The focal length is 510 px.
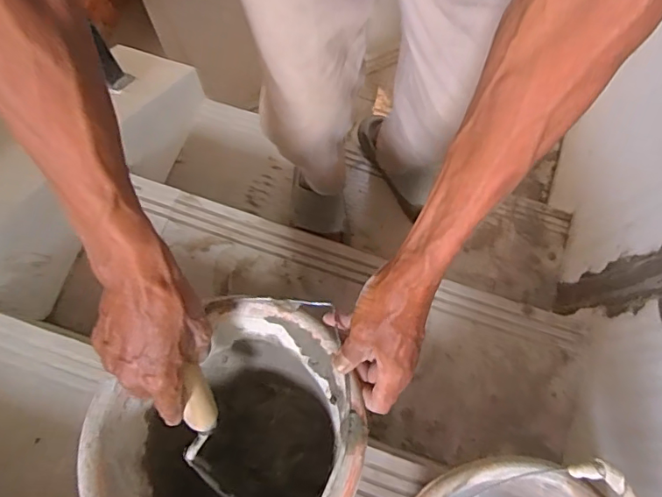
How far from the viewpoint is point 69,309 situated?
81.7cm

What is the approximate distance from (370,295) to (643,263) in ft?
1.720

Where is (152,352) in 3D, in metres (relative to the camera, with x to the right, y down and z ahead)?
(-0.133, 0.078, 0.384)

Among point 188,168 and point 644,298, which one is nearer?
point 644,298

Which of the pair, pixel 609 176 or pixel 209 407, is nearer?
pixel 209 407

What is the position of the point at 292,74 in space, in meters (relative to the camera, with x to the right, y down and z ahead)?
(-0.039, -0.181, 0.537)

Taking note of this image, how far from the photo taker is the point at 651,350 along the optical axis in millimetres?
633

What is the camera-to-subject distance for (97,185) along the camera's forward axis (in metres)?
0.342

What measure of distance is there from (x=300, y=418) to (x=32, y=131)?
0.409 meters

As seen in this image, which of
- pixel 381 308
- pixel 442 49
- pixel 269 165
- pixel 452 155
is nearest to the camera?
pixel 452 155

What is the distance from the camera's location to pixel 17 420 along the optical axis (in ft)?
2.030

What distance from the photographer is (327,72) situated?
0.549m

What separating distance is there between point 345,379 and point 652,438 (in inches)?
15.37

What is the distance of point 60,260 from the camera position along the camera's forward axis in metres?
0.771

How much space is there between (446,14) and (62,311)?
69.9 centimetres

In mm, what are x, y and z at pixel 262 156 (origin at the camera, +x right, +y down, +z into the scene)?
(-145, -195, 1095)

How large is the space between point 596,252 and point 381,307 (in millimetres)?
630

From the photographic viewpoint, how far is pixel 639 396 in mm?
624

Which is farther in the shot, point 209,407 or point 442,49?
point 442,49

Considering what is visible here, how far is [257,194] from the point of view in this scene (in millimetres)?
1082

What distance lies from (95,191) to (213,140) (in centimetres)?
78.9

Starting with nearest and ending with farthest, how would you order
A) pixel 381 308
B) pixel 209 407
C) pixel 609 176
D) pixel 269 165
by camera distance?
1. pixel 381 308
2. pixel 209 407
3. pixel 609 176
4. pixel 269 165

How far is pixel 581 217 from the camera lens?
3.224 ft
